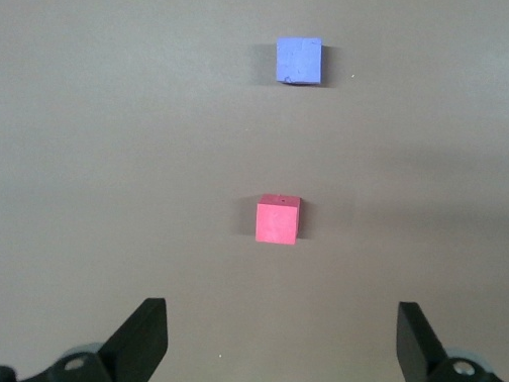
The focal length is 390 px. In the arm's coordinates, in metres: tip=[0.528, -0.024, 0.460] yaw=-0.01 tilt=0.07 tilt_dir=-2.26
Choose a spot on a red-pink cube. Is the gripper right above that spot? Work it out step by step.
Red-pink cube: at (278, 211)
Spot straight below the gripper: (314, 173)
Error right in the image: about -0.052 m
Error up in the image: about -0.050 m
Image right, in the arm's axes = (cos(yaw), sin(yaw)) = (cos(-0.01), sin(-0.01)) = (1.000, -0.010)
Image up, in the arm's axes = (-sin(yaw), cos(yaw)) = (0.010, 1.000)
Move = error right * image right + error up * image up = -0.052 * (1.000, -0.010) + (-0.050) * (0.010, 1.000) = (-0.052, -0.049) m
Goal = tip + move = (0.528, -0.024) + (-0.052, -0.049) = (0.476, -0.073) m
Distance to move = sqrt((-0.052)^2 + (-0.049)^2) = 0.071 m
Lined up (within 0.02 m)? 0.071 >= 0.02, so no
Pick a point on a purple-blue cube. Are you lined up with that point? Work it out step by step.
Purple-blue cube: at (298, 53)
Spot straight below the gripper: (314, 173)
Error right in the image: about -0.016 m
Error up in the image: about 0.175 m
Image right, in the arm's axes = (cos(yaw), sin(yaw)) = (cos(-0.01), sin(-0.01)) = (1.000, -0.010)
Image up, in the arm's axes = (-sin(yaw), cos(yaw)) = (0.010, 1.000)
Move = error right * image right + error up * image up = -0.016 * (1.000, -0.010) + 0.175 * (0.010, 1.000) = (-0.014, 0.175) m
Goal = tip + move = (0.528, -0.024) + (-0.014, 0.175) = (0.514, 0.151) m
Distance to move = sqrt((-0.014)^2 + 0.175^2) = 0.176 m
Lined up (within 0.02 m)? 0.176 >= 0.02, so no
